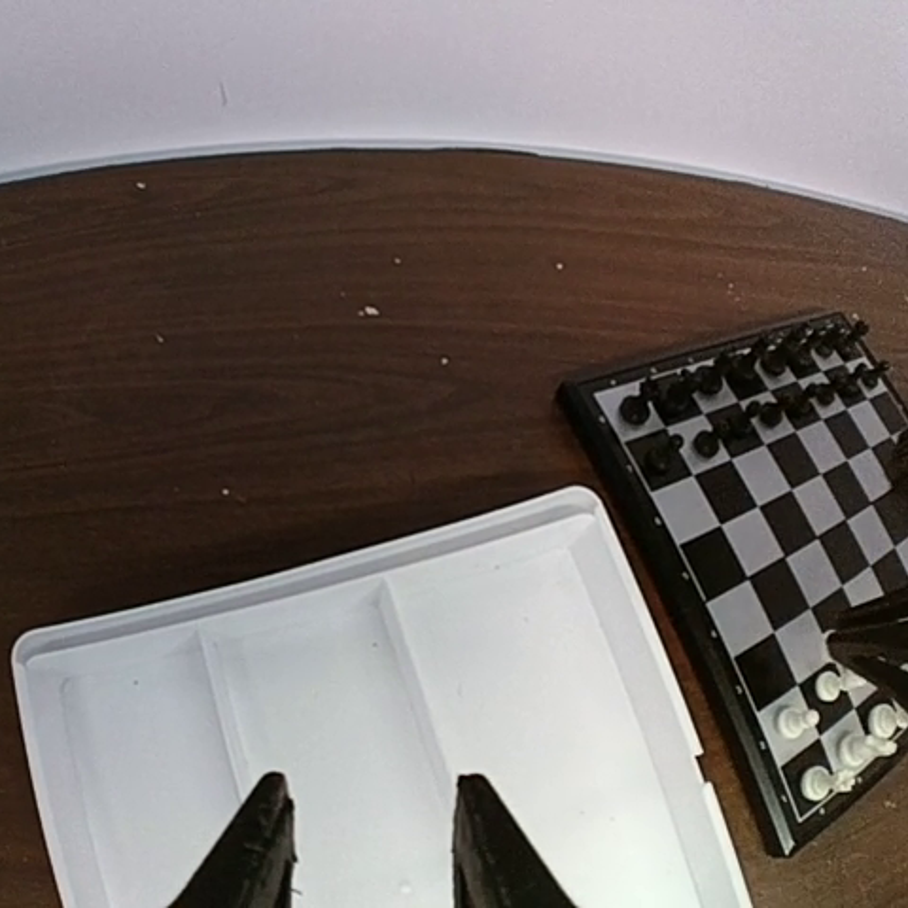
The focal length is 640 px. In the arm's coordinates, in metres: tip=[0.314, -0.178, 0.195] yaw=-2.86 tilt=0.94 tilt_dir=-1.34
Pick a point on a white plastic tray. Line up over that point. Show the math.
White plastic tray: pixel (488, 644)
Going straight down, the gripper lands at: (347, 798)
Offset right in the picture ≈ 0.064 m
Offset up in the picture ≈ 0.070 m
Picture right, in the arm's axes = (cos(yaw), sin(yaw)) = (cos(-2.86), sin(-2.86)) = (-0.961, -0.278)
Picture up, in the arm's axes = (-sin(yaw), cos(yaw)) = (0.278, -0.961)
Move = offset right · picture right + offset up · picture up = 0.064 · (-0.961, -0.278) + 0.070 · (0.278, -0.961) = (-0.042, -0.085) m
Goal = tip + move = (0.314, -0.178) + (-0.042, -0.085) = (0.272, -0.263) m
Length of the move = √((-0.042)² + (-0.085)²) = 0.095 m
Lined up before the move (within 0.02 m)? 0.095 ≥ 0.02, so no
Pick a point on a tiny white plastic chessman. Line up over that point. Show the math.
Tiny white plastic chessman: pixel (795, 719)
Going straight down, the gripper lands at: (347, 798)
Offset right in the picture ≈ 0.221 m
Offset up in the picture ≈ 0.017 m
Picture right, in the arm's axes = (cos(yaw), sin(yaw)) = (cos(-2.86), sin(-2.86)) = (-0.961, -0.278)
Picture up, in the arm's axes = (-sin(yaw), cos(yaw)) = (0.278, -0.961)
Move = offset right · picture right + offset up · picture up = 0.221 · (-0.961, -0.278) + 0.017 · (0.278, -0.961) = (-0.208, -0.078) m
Goal = tip + move = (0.314, -0.178) + (-0.208, -0.078) = (0.106, -0.256) m
Length of the move = √((-0.208)² + (-0.078)²) = 0.222 m
Lined up before the move (within 0.02 m)? 0.222 ≥ 0.02, so no
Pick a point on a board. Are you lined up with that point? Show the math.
Board: pixel (782, 530)
Going straight down, the gripper lands at: (347, 798)
Offset right in the picture ≈ 0.239 m
Offset up in the picture ≈ 0.122 m
Picture right, in the arm's axes = (cos(yaw), sin(yaw)) = (cos(-2.86), sin(-2.86)) = (-0.961, -0.278)
Picture up, in the arm's axes = (-sin(yaw), cos(yaw)) = (0.278, -0.961)
Move = offset right · picture right + offset up · picture up = 0.239 · (-0.961, -0.278) + 0.122 · (0.278, -0.961) = (-0.196, -0.184) m
Goal = tip + move = (0.314, -0.178) + (-0.196, -0.184) = (0.118, -0.362) m
Length of the move = √((-0.196)² + (-0.184)²) = 0.269 m
Lined up (within 0.02 m)? 0.269 ≥ 0.02, so no
